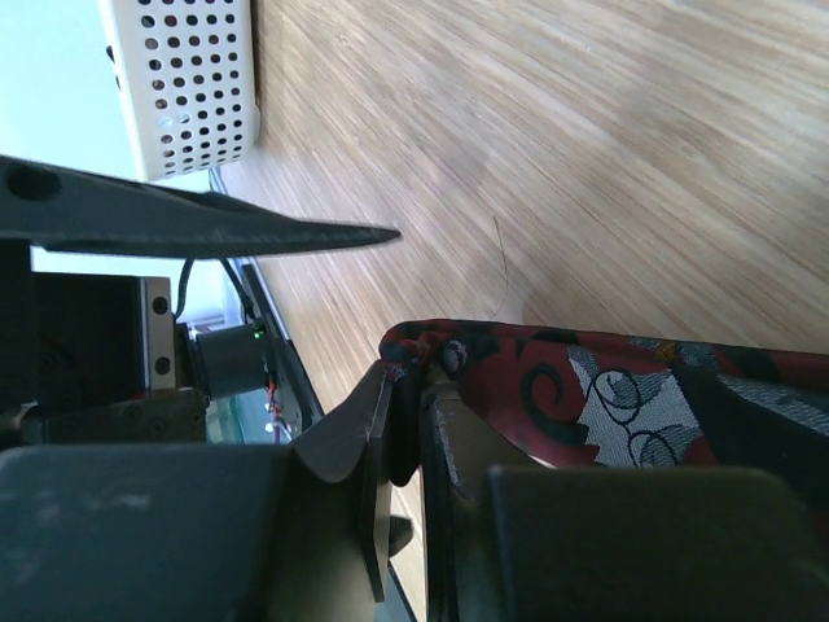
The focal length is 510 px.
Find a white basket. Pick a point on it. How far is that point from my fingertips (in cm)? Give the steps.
Where the fingertips would meet: at (406, 371), depth ≈ 14.9 cm
White basket: at (183, 52), depth ≈ 30.4 cm
Forward = object depth - fingertip depth = 30.4 - 14.9 = 15.5 cm
Right of the fingertips ≈ -13.8 cm
Down from the fingertips ≈ -17.4 cm
Total distance = √(forward² + right² + down²) = √(15.5² + (-13.8)² + (-17.4)²) = 27.1 cm
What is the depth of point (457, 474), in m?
0.067
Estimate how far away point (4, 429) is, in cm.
11.9
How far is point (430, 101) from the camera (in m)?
0.168
